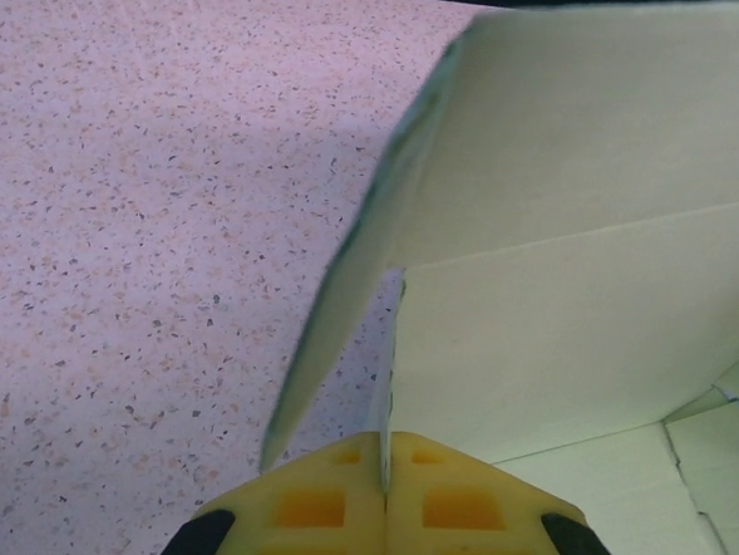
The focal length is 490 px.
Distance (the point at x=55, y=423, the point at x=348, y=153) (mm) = 190
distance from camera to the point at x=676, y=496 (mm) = 192
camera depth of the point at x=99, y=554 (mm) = 168
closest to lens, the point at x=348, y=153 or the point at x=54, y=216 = point at x=54, y=216
